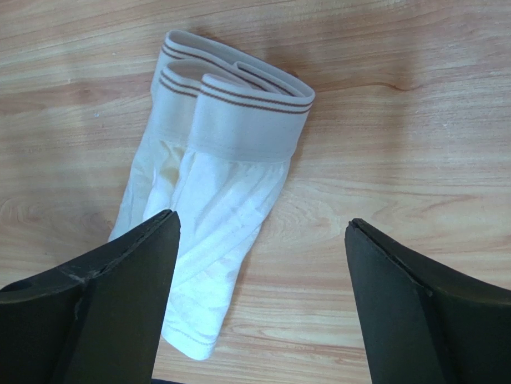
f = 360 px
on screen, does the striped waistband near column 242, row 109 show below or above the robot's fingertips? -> above
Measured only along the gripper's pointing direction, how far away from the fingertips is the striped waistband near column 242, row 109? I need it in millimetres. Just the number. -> 53
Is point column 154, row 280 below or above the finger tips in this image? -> below
